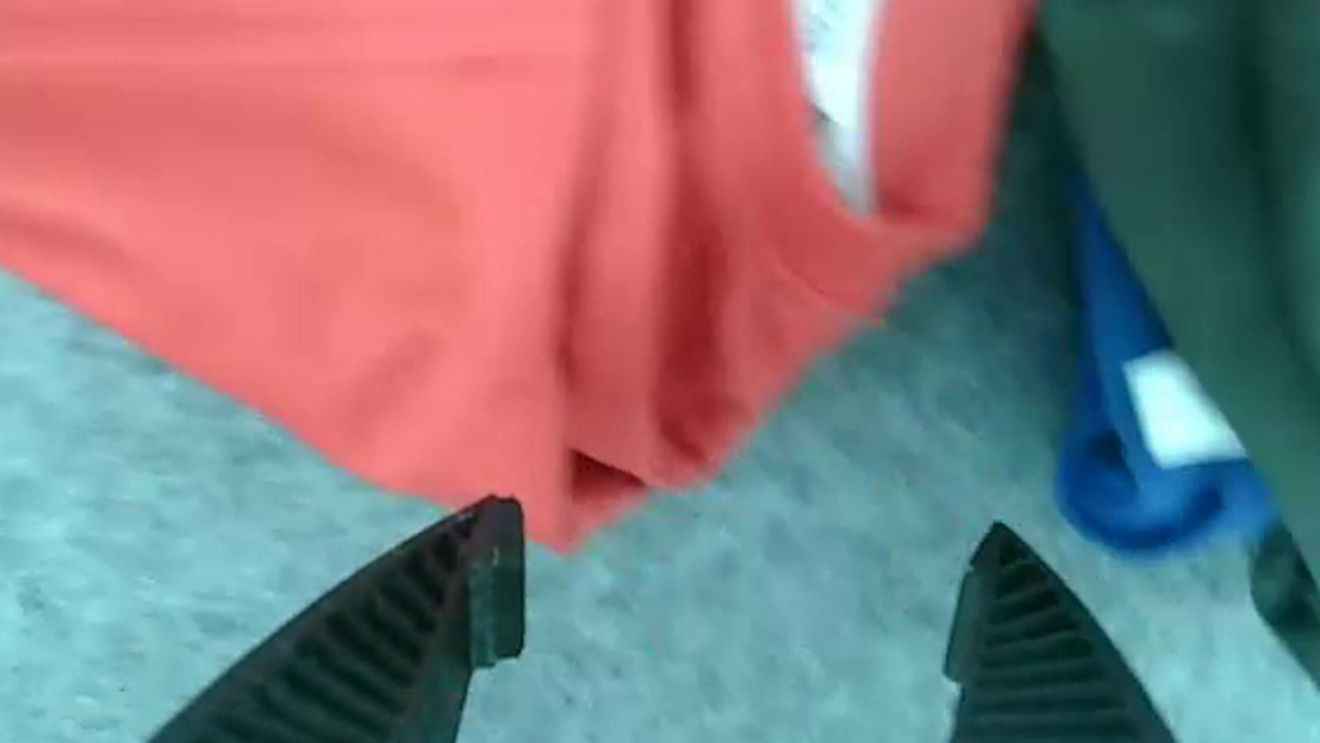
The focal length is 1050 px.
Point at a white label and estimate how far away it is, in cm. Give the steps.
Position in the image: (1183, 424)
Endpoints: (1150, 356), (1202, 461)
Size in pixels = √((1202 - 1150)² + (461 - 356)²) = 117 px
True size ≈ 1.6 cm
Depth = focal length × true size / size in pixels = 1050 × 1.6 / 117 = 14.4 cm
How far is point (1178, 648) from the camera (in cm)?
19.9
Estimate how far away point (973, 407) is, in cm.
18.1
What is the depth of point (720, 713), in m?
0.192
